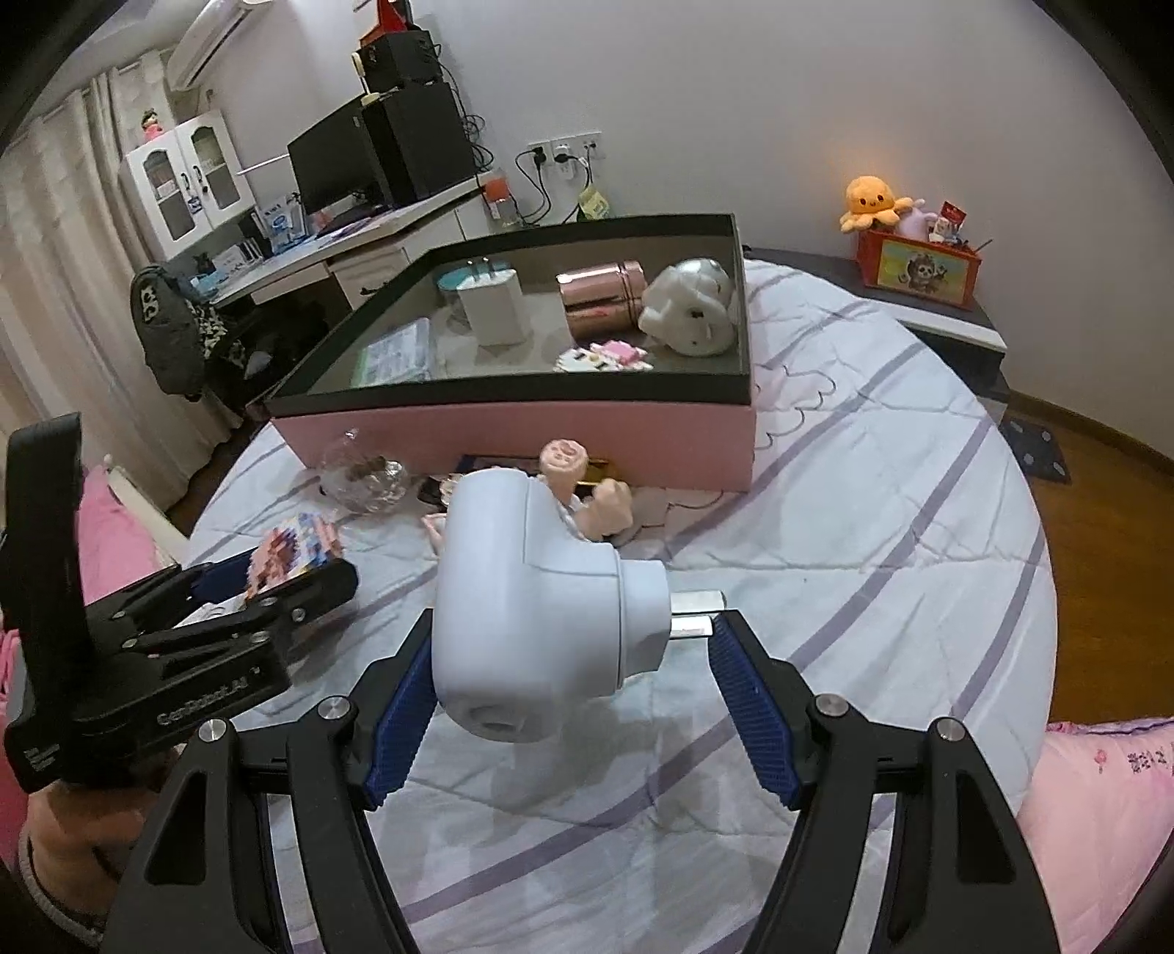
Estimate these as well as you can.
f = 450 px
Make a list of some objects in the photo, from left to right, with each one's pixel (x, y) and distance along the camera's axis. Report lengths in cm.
1. black computer monitor: [330, 162], 110.6 cm
2. clear glass ornament: [356, 479], 22.3 cm
3. rose gold metallic can: [599, 300], 26.3 cm
4. pink and black box: [682, 423], 16.9 cm
5. white elephant figurine: [686, 310], 22.8 cm
6. orange octopus plush: [869, 199], 73.3 cm

